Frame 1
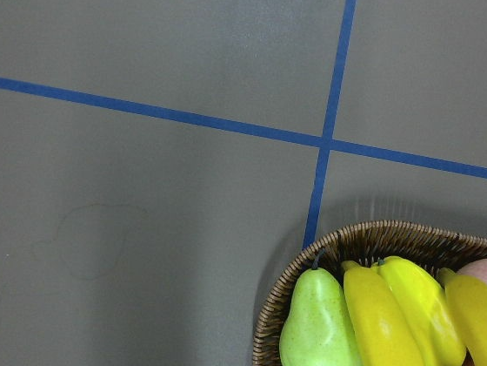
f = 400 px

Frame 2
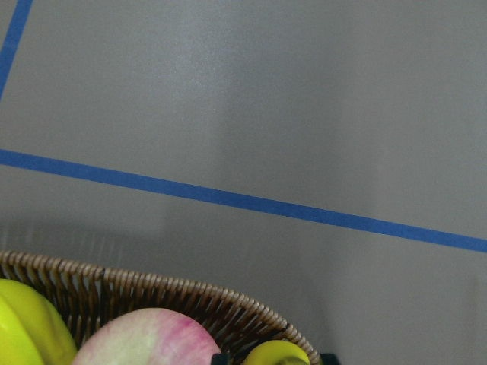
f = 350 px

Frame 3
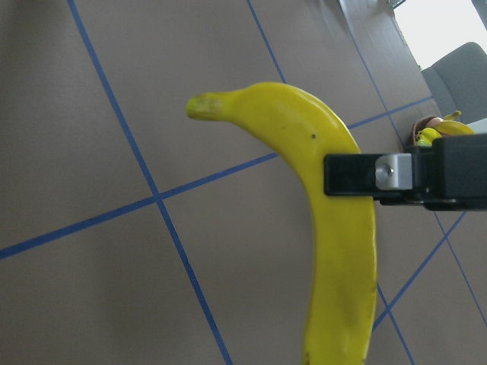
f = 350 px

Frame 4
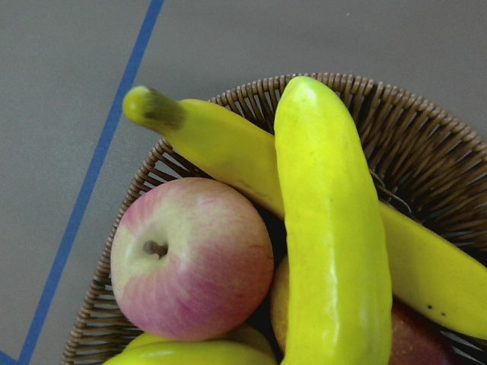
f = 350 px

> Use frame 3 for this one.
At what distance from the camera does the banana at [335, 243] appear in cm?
It's about 19.6 cm away.
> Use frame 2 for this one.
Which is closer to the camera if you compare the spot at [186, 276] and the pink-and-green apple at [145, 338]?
It's the pink-and-green apple at [145, 338].
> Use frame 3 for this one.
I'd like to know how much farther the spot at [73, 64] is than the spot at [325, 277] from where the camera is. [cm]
Looks like 29.1 cm.
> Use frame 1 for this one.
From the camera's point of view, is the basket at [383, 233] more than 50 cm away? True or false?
False.
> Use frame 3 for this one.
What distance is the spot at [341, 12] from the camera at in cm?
Roughly 105.3 cm from the viewpoint.
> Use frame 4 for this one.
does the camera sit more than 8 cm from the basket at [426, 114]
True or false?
True.
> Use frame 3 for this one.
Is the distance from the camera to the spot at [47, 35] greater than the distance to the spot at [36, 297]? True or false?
True.
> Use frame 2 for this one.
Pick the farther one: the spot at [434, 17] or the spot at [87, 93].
The spot at [434, 17], by depth.
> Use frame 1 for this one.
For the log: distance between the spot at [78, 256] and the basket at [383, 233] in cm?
My estimate is 27.2 cm.
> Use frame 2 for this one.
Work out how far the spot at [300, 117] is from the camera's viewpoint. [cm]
Somewhere near 27.0 cm.
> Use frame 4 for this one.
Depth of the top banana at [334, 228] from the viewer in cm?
Roughly 13.5 cm.
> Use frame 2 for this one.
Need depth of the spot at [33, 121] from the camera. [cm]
The depth is 24.2 cm.
